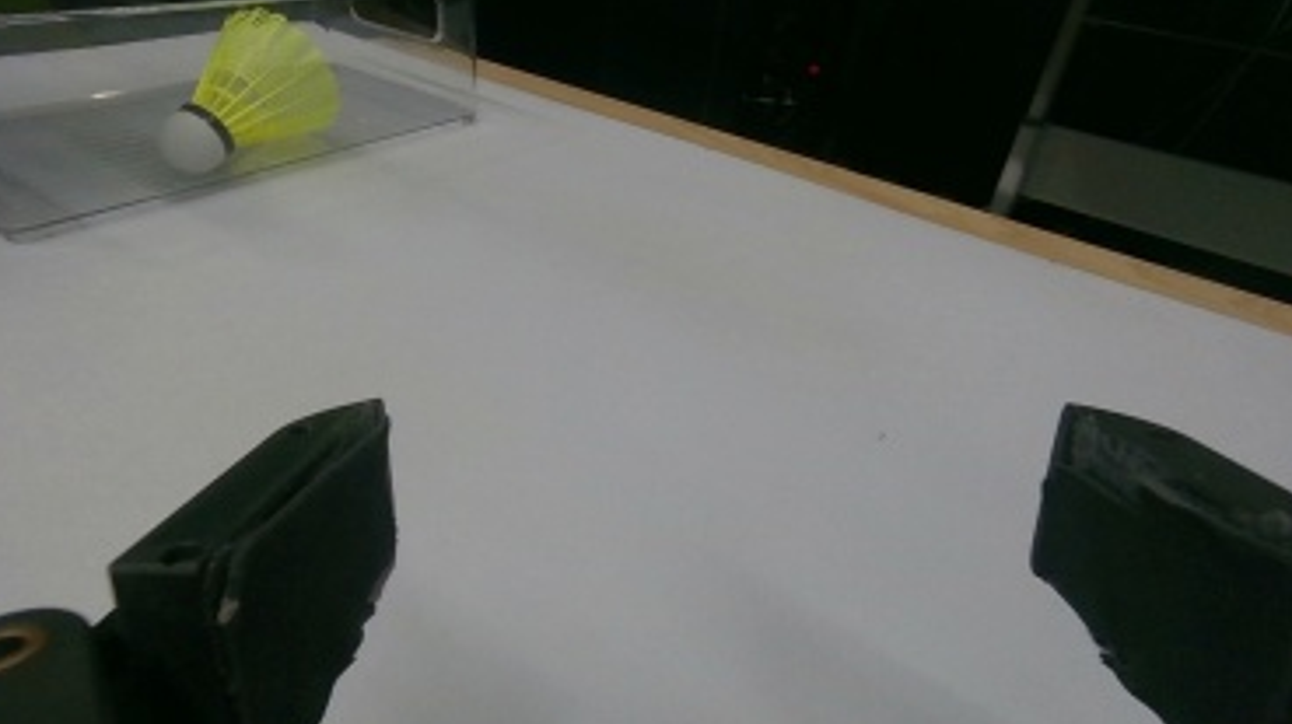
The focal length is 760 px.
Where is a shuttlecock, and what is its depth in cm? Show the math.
Location: (264, 99)
Opposite edges: (220, 40), (258, 142)
Apparent size = sqrt((258 - 220)^2 + (142 - 40)^2) = 109 px
True size ≈ 4.5 cm
Distance from the camera = focal length * true size / apparent size = 760 * 4.5 / 109 = 31.4 cm
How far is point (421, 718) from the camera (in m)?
0.15
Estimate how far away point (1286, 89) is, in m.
1.35
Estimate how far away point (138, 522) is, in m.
0.19
